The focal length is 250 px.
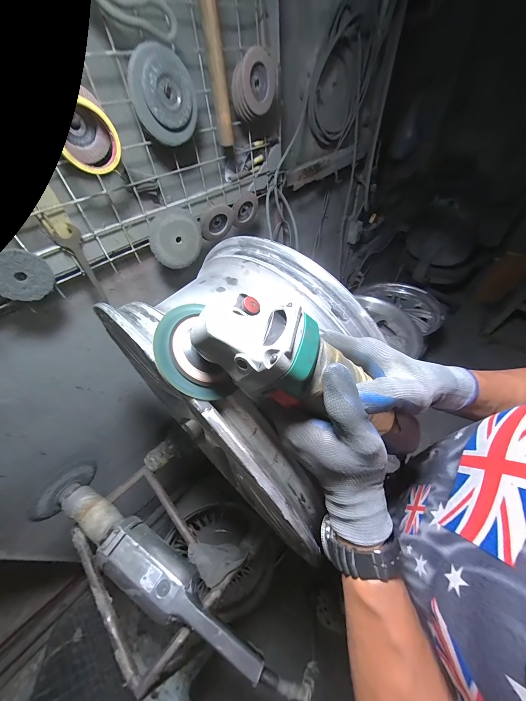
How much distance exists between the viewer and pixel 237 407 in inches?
9.98

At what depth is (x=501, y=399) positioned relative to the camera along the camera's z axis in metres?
0.279

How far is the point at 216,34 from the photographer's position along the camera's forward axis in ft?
1.404

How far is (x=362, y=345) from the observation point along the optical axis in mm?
242

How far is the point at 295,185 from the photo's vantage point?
2.648 feet

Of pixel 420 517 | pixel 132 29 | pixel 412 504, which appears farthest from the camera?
pixel 132 29

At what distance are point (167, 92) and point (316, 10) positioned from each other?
0.567 meters

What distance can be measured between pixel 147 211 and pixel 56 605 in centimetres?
150.0

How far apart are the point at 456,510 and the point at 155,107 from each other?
697mm

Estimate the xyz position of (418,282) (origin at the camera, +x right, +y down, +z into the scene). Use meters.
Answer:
(1.022, -0.446, 1.618)

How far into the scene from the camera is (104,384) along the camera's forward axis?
2.191ft

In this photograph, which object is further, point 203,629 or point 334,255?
point 334,255

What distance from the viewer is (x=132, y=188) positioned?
0.488m

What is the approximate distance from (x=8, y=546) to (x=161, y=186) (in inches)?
40.30

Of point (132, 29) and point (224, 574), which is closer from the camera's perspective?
point (132, 29)

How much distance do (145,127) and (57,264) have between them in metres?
0.294

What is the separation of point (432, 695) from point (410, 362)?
10.20 inches

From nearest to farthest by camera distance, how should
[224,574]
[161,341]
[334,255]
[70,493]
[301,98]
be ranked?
[161,341], [224,574], [70,493], [301,98], [334,255]

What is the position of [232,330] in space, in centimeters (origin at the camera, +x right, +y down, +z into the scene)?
(-2.3, -1.5, 18.7)

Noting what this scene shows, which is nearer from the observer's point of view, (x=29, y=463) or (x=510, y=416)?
(x=510, y=416)

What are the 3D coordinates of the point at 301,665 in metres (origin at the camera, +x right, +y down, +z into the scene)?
(0.131, 1.078, 0.842)

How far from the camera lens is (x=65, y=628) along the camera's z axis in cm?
90.6

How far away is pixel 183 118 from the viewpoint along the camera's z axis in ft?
1.492
